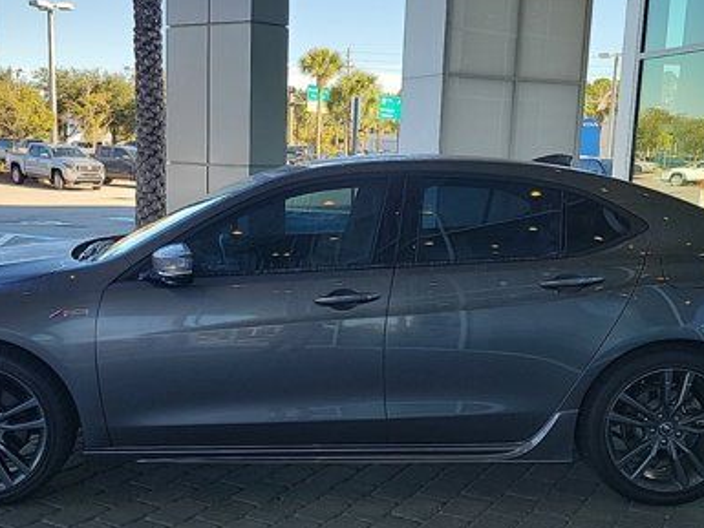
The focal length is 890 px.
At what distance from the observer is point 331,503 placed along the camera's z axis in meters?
4.19

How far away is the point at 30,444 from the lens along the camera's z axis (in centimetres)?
402

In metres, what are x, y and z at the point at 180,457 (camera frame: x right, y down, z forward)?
(-0.77, 0.87, 3.97)

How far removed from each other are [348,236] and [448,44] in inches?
389

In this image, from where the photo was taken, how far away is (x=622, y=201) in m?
4.20

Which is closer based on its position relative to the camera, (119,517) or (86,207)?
(119,517)

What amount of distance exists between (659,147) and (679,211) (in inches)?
296

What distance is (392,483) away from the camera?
4.46 metres

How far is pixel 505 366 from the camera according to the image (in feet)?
13.1

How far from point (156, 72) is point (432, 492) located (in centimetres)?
710

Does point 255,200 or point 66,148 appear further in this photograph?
point 66,148

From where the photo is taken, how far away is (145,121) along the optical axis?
1011 centimetres

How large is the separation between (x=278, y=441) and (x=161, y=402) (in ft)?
1.79

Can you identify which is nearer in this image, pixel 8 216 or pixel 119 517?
pixel 119 517

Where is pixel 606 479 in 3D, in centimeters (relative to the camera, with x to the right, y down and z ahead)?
(120, 102, 418)

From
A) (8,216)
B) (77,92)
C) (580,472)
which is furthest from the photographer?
(77,92)

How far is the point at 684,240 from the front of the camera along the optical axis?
163 inches

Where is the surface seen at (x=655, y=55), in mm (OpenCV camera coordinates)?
(3800, -2603, 11349)

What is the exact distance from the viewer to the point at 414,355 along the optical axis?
3.93 m

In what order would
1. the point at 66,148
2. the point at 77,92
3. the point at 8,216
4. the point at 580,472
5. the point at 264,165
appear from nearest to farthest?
1. the point at 580,472
2. the point at 264,165
3. the point at 8,216
4. the point at 66,148
5. the point at 77,92

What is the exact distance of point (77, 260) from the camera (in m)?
4.21

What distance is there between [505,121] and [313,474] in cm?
1016

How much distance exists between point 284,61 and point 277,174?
6148 mm
